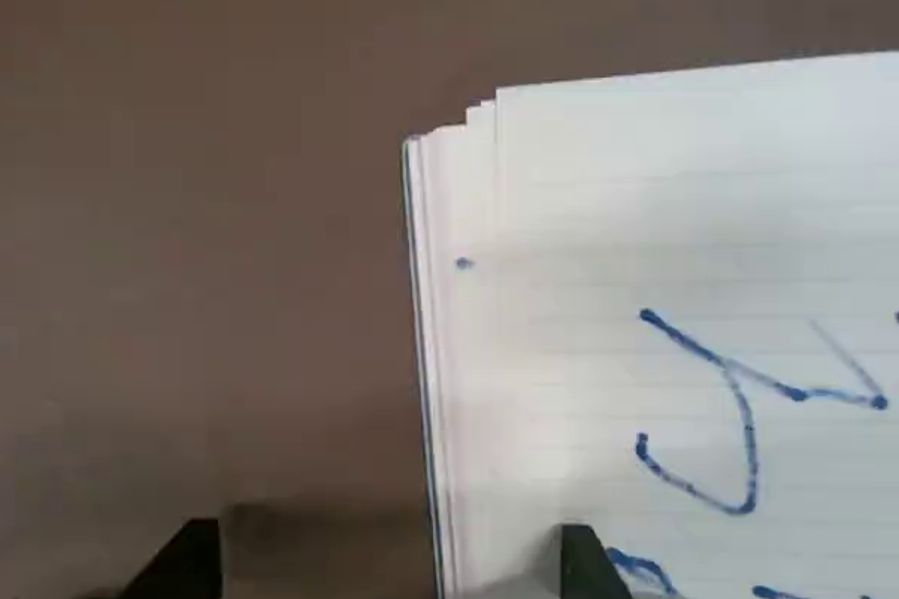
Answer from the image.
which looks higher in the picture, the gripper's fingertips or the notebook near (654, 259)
the notebook near (654, 259)

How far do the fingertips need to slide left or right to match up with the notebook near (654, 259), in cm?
6.3 cm right

